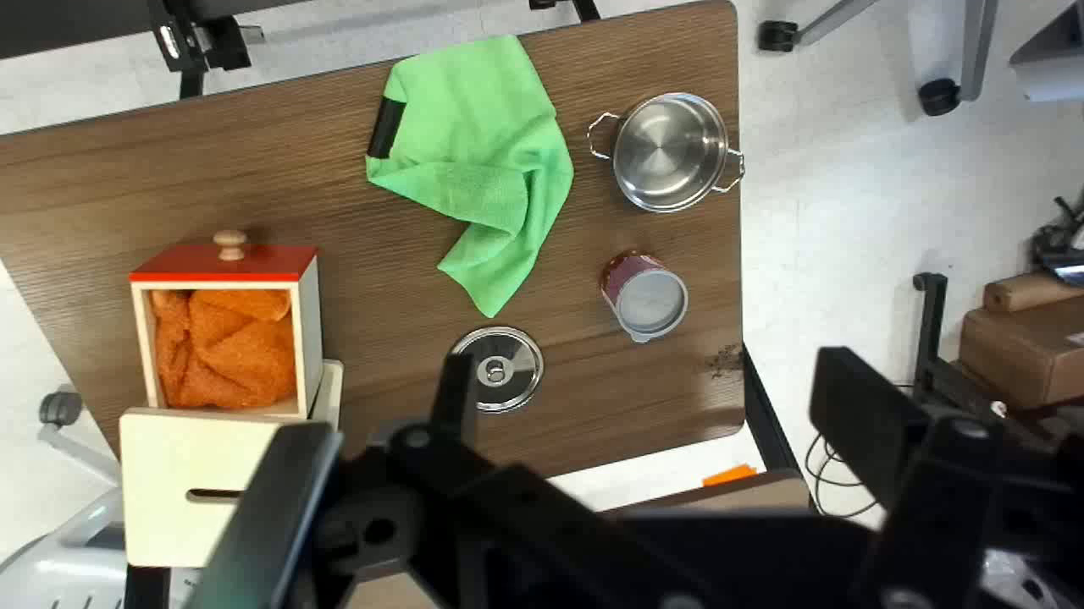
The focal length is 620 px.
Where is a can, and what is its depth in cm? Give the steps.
Position in the image: (647, 292)
Opposite edges: (619, 254), (670, 331)
Apparent span = √((670 - 619)² + (331 - 254)²) = 92 px
True span ≈ 8.6 cm
Depth = focal length · true span / apparent span = 620 · 8.6 / 92 = 58.0 cm
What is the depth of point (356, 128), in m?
0.500
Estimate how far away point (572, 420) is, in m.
0.655
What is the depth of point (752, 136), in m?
1.243
